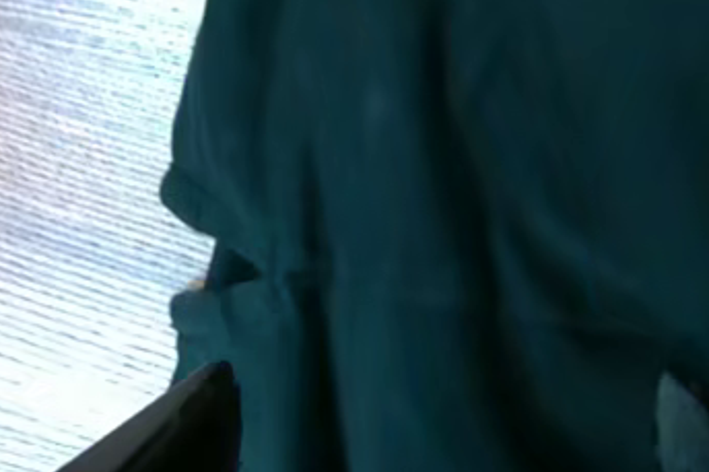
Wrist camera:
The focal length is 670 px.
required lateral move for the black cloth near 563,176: Right.
